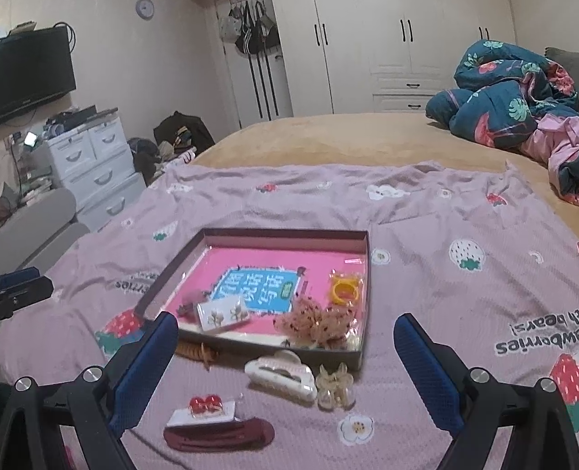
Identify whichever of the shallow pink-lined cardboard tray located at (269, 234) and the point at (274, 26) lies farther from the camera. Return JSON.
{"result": "point at (274, 26)"}
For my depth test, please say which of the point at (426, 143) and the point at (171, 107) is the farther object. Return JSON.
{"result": "point at (171, 107)"}
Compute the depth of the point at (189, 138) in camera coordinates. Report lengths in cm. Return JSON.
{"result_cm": 217.4}
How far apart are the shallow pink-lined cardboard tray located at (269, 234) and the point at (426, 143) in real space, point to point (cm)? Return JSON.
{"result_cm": 81.8}
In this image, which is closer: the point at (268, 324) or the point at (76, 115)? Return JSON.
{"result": "point at (268, 324)"}
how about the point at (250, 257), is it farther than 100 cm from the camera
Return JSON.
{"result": false}
